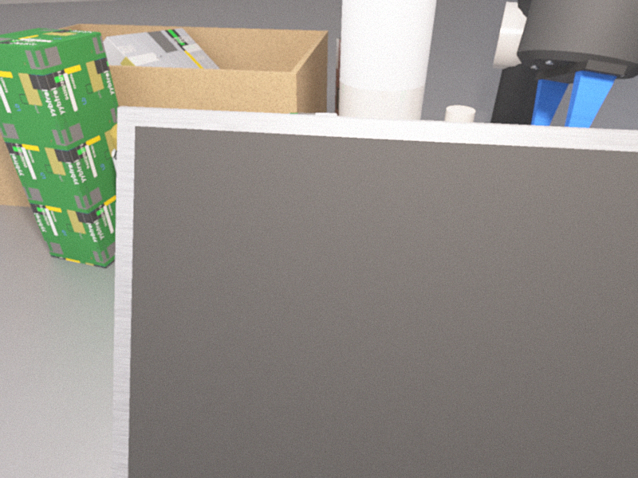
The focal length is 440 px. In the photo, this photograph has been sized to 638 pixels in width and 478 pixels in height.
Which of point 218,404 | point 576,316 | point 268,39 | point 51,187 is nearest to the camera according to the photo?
point 576,316

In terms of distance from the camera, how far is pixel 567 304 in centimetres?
19.6

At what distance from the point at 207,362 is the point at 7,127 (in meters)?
0.307

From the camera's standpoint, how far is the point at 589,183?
0.190 meters

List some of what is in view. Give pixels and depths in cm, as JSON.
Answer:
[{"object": "box", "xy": [63, 137], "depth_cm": 36.4}]

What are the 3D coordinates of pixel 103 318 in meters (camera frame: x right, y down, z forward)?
(-0.187, 0.069, 0.382)

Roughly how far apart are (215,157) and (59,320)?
26.8 centimetres

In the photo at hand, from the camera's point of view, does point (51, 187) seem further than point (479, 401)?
Yes

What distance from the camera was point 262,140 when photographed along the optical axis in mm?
203

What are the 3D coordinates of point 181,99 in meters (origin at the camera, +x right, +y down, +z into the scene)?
(-0.138, -0.139, 0.442)

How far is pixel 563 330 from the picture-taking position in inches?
7.76

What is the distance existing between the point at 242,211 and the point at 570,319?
15.6 cm

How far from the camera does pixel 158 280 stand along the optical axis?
8.48 inches

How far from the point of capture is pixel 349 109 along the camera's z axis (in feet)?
1.469

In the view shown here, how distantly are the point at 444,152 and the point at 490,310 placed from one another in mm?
74

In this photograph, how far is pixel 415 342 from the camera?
205mm

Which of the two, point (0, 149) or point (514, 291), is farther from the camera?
point (0, 149)

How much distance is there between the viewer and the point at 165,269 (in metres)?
0.215
